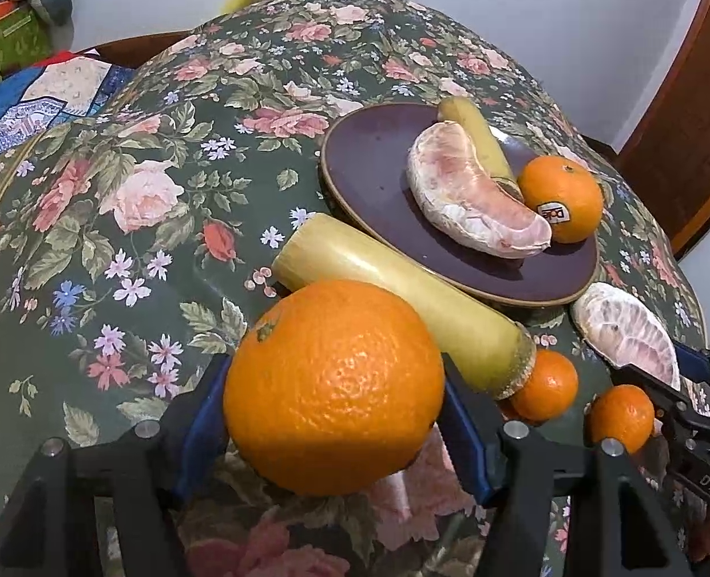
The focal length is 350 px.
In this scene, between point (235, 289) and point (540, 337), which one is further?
point (540, 337)

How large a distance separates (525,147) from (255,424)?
28.5 centimetres

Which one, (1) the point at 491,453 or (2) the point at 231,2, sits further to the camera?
(2) the point at 231,2

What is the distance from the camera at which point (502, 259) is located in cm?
18.3

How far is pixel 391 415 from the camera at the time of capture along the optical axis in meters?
0.079

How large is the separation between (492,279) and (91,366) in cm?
18.7

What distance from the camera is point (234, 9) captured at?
956 mm

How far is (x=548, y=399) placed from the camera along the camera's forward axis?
12.4 centimetres

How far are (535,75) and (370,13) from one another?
57.55 inches

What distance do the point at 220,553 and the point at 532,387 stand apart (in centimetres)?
12.9

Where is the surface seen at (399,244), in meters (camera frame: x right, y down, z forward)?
(0.021, -0.021, 0.163)

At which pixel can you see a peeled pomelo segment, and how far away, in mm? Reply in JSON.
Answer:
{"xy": [470, 204], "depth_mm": 170}

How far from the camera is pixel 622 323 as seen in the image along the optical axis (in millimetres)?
159

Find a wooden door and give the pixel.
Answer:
[705, 130]

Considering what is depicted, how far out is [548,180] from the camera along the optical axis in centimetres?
18.0

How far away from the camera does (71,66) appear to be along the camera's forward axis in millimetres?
482

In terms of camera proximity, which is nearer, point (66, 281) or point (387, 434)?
point (387, 434)

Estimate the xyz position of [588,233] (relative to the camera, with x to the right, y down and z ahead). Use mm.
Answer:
(150, -32, 187)

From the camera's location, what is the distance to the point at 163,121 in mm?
179
